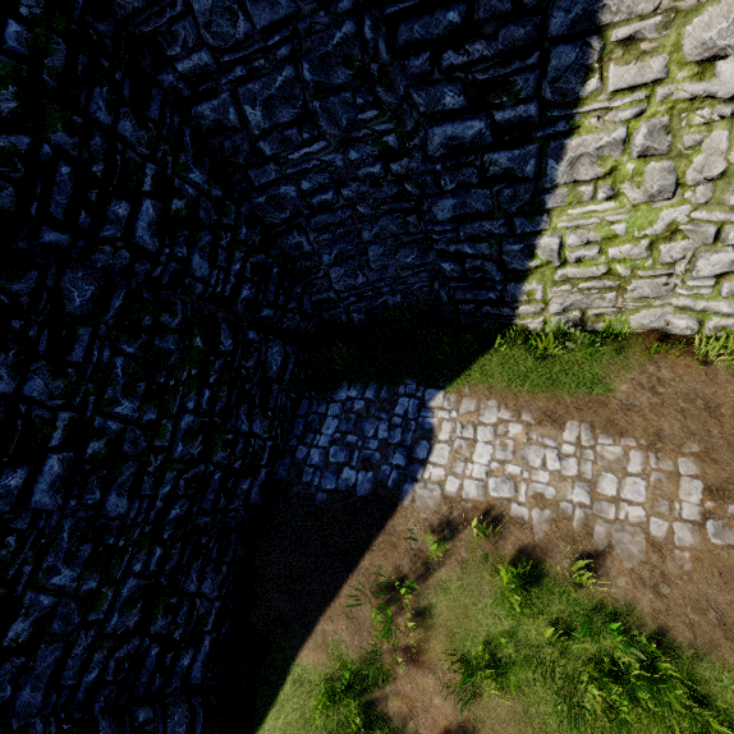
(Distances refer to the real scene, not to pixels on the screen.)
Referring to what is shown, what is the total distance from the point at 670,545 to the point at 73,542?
7441 millimetres

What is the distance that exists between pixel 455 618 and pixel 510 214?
5735 millimetres

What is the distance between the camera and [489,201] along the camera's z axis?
223 inches

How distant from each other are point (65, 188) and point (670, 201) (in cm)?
708

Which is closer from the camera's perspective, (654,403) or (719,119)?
(719,119)

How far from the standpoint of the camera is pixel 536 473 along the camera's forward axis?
612 centimetres

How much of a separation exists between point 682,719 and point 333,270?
7374 mm

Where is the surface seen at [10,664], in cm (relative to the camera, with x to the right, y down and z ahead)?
(-372, 311, 446)

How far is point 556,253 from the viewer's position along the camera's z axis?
5896mm

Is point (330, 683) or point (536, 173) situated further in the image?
point (330, 683)

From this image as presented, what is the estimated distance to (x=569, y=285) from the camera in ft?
20.7

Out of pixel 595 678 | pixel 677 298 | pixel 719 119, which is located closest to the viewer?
pixel 719 119

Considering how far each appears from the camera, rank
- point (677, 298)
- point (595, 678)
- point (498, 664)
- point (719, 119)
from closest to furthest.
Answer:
point (719, 119), point (595, 678), point (498, 664), point (677, 298)

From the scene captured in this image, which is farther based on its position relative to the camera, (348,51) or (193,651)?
(193,651)

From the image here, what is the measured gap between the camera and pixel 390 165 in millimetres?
5751

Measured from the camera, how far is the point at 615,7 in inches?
149

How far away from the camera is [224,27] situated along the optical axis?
190 inches

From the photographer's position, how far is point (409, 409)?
7241mm

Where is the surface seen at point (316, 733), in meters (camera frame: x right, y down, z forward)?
(-0.68, 5.05, 5.74)

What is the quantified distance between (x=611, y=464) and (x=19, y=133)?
8.15 meters

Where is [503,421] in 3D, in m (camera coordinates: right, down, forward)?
(2.24, 0.89, 6.63)

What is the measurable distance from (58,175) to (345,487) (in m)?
5.59

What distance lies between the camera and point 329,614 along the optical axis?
6.12m
